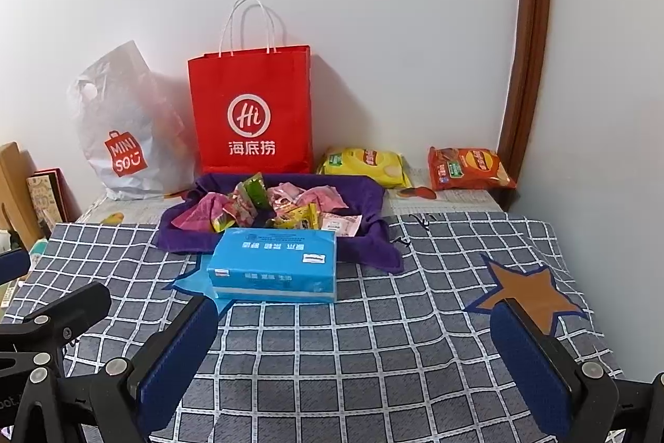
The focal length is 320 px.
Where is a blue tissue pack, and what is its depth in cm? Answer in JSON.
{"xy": [256, 265], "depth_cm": 36.2}
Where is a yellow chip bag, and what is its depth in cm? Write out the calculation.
Pixel: (381, 165)
Edges: (325, 155), (406, 173)
Apparent size = sqrt((406 - 325)^2 + (173 - 155)^2) = 83 px
Physical size ≈ 17.0 cm
Depth = focal length * physical size / apparent size = 320 * 17.0 / 83 = 65.5 cm
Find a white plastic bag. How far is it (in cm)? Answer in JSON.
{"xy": [131, 132], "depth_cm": 49.7}
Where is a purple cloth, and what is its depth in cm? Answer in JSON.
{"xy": [369, 248], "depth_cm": 44.5}
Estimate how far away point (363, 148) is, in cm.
72.7
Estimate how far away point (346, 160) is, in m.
0.653
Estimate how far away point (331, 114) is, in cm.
67.9
